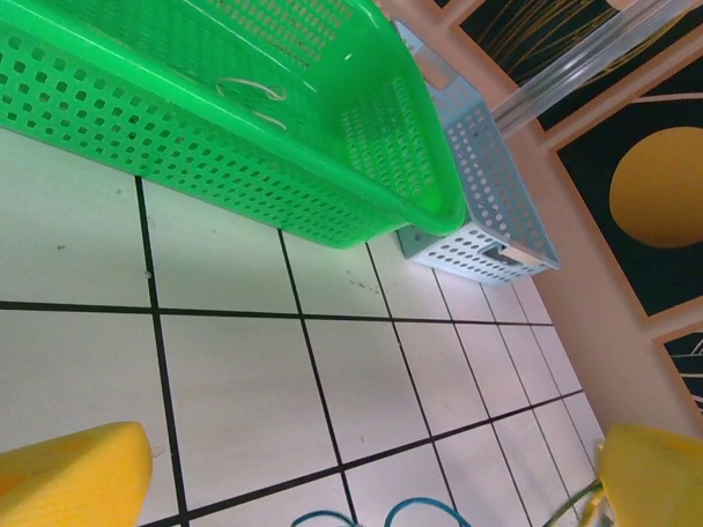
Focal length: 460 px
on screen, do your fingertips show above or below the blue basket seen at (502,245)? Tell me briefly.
The fingertips appear below the blue basket seen at (502,245) in the 2D image.

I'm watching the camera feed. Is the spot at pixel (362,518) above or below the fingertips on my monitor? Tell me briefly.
The spot at pixel (362,518) appears below the fingertips in the shot.

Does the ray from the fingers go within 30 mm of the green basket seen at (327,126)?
no

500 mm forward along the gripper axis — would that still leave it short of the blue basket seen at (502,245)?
no

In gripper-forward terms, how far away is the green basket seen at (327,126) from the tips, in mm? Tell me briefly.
Around 397 mm forward.

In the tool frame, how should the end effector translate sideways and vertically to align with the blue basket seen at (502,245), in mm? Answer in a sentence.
The in-plane displacement from the gripper axis to the blue basket seen at (502,245) amounts to 126 mm to the right and 93 mm down.

